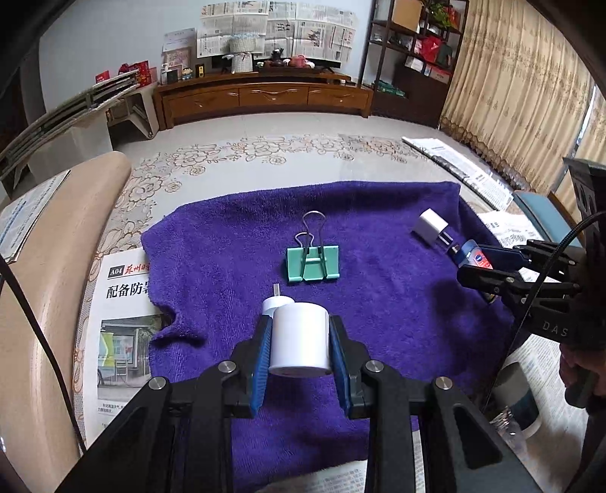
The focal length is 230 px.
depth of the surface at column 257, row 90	142.0 cm
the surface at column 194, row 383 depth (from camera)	6.9 cm
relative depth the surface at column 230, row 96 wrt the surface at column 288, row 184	112.8 cm
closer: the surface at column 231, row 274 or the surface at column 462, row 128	the surface at column 231, row 274
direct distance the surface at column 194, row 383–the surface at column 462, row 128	294.1 cm
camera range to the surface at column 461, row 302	18.4 cm
